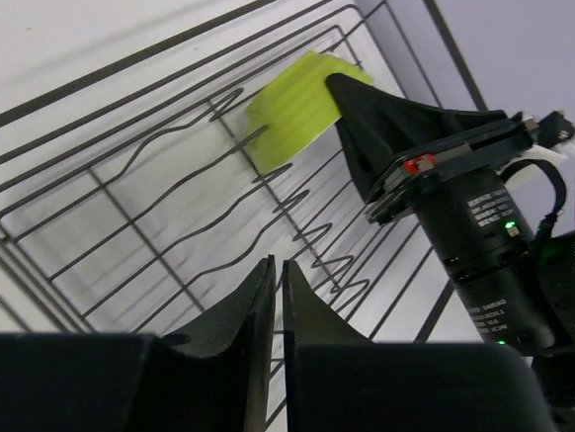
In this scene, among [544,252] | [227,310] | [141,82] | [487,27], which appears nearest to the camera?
[227,310]

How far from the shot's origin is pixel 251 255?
1.116 feet

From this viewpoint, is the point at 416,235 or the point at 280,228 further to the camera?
the point at 416,235

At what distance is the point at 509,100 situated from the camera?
0.473 metres

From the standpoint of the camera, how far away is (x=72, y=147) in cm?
27.3

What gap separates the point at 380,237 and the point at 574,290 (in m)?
0.256

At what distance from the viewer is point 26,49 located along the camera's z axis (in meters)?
0.266

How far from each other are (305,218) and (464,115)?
177 mm

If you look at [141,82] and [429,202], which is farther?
[141,82]

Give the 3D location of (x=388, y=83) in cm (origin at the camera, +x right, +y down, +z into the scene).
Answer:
(12.6, -16.5, 47.9)

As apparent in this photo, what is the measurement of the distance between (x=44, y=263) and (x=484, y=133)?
293mm

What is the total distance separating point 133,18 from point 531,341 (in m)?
0.358

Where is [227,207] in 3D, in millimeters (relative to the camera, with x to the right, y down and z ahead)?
(-51, -8, 335)

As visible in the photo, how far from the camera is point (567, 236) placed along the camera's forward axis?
0.628 feet

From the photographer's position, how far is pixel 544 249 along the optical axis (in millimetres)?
197

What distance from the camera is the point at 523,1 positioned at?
0.408 meters

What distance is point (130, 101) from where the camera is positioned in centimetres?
30.1

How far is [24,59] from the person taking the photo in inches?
10.41

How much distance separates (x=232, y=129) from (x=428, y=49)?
31.2 centimetres

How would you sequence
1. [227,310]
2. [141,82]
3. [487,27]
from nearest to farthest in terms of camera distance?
[227,310] → [141,82] → [487,27]

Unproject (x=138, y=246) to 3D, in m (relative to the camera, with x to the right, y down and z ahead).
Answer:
(-0.111, 0.023, 0.289)

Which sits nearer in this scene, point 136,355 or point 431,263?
point 136,355

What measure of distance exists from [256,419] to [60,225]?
0.791ft
